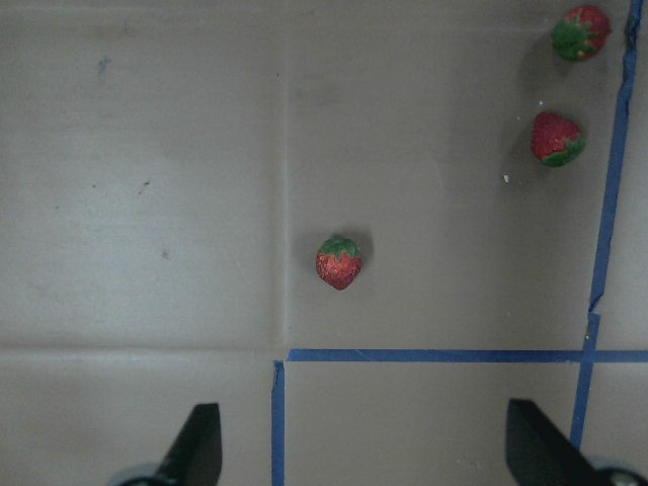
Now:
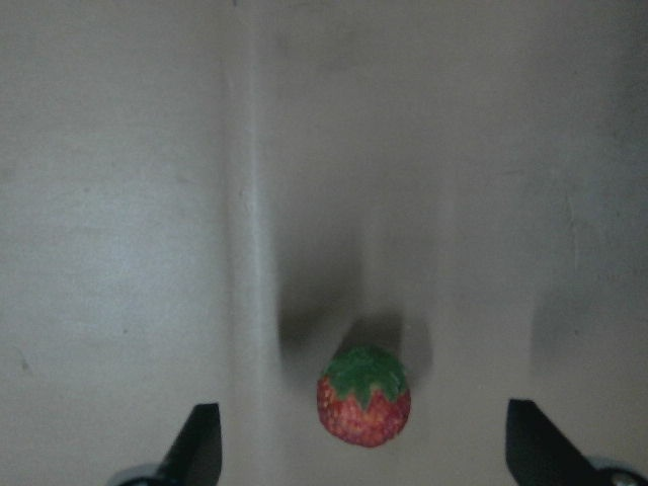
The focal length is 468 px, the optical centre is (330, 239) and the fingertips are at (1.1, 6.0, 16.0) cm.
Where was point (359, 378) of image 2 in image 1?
[335, 247]
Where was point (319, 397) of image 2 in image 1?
[317, 261]
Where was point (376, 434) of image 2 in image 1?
[344, 273]
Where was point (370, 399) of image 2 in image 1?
[340, 256]
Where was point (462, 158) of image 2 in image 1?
[385, 146]
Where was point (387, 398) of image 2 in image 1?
[349, 256]
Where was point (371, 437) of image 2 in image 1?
[342, 275]
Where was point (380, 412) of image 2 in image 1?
[345, 262]
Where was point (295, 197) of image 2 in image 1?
[305, 165]
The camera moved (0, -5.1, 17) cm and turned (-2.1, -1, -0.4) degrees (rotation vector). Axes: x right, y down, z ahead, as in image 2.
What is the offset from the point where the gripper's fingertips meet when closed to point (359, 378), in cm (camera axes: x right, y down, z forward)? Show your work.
Same point in image 1: (335, 247)
Lens distortion: small
Without the rotation = (335, 247) rotated by (2.1, 1, 0.4) degrees = (343, 230)
Shift in y = 230 - 378 = -148 px
Pixels from centre = 230 - 239 = -9 px
Depth = (focal length · move down - pixels from centre · move ahead) / shift = (468 · (-5.1) - (-9) · 17) / (-148) = (-2386.8 - (-153)) / (-148) = -2233.8 / (-148) = 15.1 cm
Right of the camera = (x - centre x) · depth / focal length = (359 - 330) · 15.1 / 468 = 0.9 cm
Down from the camera = (y - centre y) · depth / focal length = (378 - 239) · 15.1 / 468 = 4.5 cm
Offset = (right, down, depth) - fingertips = (0.9, 4.5, 15.1) - (1.1, 6.0, 16.0) = (-0.2, -1.5, -0.9) cm
Between the fingers? maybe
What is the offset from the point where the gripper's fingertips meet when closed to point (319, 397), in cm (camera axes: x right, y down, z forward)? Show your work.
Same point in image 1: (317, 261)
Lens distortion: small
Without the rotation = (317, 261) rotated by (2.1, 1, 0.4) degrees = (325, 244)
Shift in y = 244 - 397 = -153 px
Pixels from centre = 244 - 239 = 5 px
Depth = (focal length · move down - pixels from centre · move ahead) / shift = (468 · (-5.1) - 5 · 17) / (-153) = (-2386.8 - 85) / (-153) = -2471.8 / (-153) = 16.2 cm
Right of the camera = (x - centre x) · depth / focal length = (319 - 330) · 16.2 / 468 = -0.4 cm
Down from the camera = (y - centre y) · depth / focal length = (397 - 239) · 16.2 / 468 = 5.5 cm
Offset = (right, down, depth) - fingertips = (-0.4, 5.5, 16.2) - (1.1, 6.0, 16.0) = (-1.5, -0.5, 0.2) cm
Between the fingers? yes
